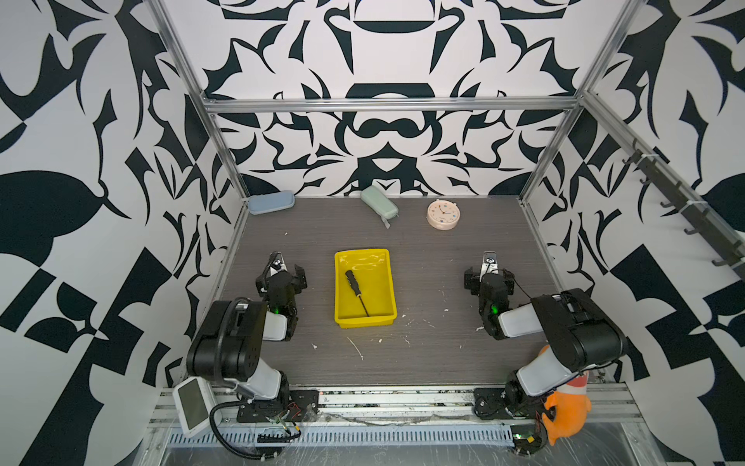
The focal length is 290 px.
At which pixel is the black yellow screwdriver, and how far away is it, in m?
(351, 280), 0.962 m
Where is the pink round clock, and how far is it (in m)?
(442, 215), 1.143 m
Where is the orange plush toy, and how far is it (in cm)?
(570, 405), 71.6 cm
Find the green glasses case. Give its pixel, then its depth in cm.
(387, 211), 115.4 cm
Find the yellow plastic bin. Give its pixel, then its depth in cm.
(370, 269), 103.1 cm
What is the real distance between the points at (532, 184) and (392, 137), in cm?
60.9
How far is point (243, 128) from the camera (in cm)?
103.2
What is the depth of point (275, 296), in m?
0.72
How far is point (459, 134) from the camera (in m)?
1.06
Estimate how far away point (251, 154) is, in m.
1.12
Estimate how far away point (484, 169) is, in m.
1.18
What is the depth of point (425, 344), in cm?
86.0
